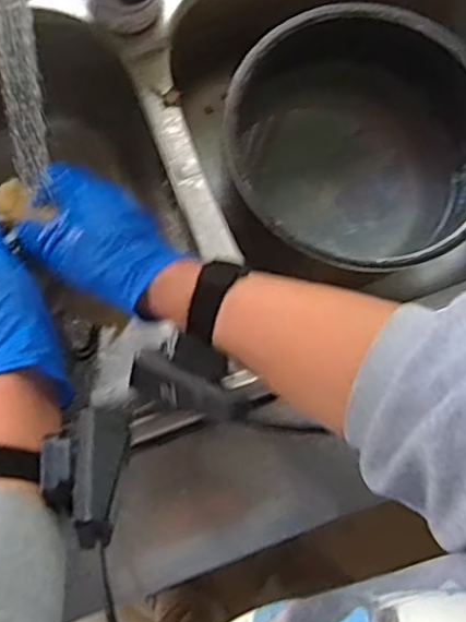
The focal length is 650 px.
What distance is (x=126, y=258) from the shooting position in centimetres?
40.7

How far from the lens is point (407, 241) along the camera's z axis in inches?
26.43

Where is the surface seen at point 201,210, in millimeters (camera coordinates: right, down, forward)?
(-28, -82, 509)

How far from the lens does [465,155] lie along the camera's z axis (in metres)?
0.614

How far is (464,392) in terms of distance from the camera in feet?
0.987

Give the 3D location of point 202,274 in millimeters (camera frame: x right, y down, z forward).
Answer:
(-20, -24, 385)

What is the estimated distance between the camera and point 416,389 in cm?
31.5

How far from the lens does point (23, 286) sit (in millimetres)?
413

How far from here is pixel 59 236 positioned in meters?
0.424

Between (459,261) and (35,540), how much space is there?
0.491m

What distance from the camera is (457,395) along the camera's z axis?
302 millimetres

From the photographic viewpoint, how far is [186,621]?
1.073 metres

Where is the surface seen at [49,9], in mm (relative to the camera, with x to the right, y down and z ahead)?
(-157, -258, 520)
